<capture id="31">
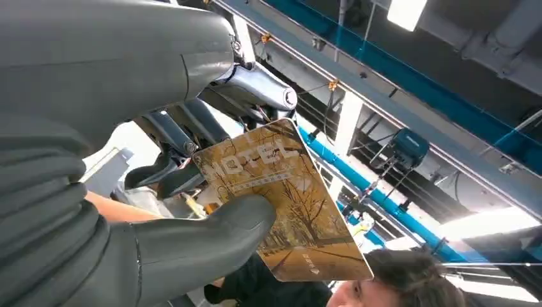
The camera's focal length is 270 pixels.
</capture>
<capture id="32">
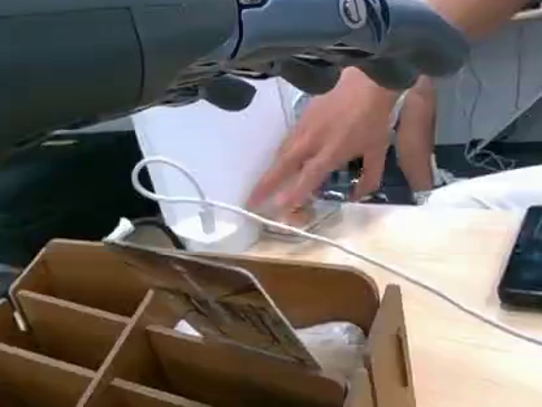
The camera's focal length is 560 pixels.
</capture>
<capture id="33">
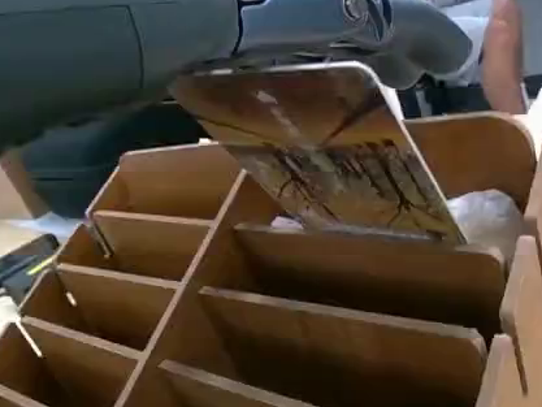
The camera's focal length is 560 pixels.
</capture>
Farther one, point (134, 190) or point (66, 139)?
point (66, 139)
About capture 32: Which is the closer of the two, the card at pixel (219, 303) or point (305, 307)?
card at pixel (219, 303)
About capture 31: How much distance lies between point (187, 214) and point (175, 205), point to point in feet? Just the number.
0.5
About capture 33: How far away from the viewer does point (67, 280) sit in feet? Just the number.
0.8
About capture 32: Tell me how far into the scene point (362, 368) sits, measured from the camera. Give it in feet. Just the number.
0.6
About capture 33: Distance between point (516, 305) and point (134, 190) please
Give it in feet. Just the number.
0.7
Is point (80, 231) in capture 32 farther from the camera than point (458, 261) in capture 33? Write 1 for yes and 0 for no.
1
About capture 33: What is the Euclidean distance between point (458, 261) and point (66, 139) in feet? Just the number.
1.9
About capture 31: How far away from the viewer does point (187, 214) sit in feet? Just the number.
8.5
